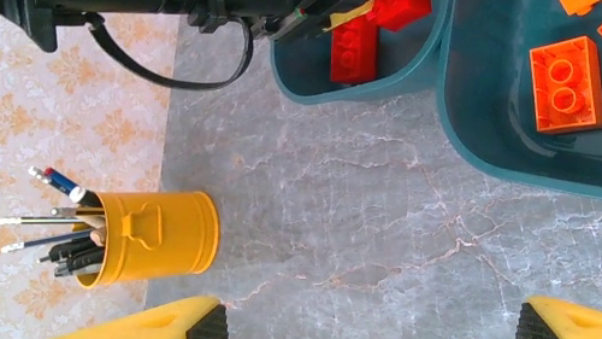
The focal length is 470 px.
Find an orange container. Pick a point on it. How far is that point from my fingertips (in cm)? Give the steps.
Where the fingertips would meet: pixel (371, 318), depth ≈ 9.3 cm
Orange container: pixel (160, 234), depth ≈ 45.4 cm
Forward = object depth - fingertip depth = 45.4 - 9.3 = 36.1 cm
Right of the fingertips ≈ -20.3 cm
Down from the fingertips ≈ 5.6 cm
Distance = √(forward² + right² + down²) = √(36.1² + (-20.3)² + 5.6²) = 41.8 cm
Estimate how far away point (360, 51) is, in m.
0.360
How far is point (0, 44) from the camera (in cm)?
53.4
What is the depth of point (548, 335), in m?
0.078
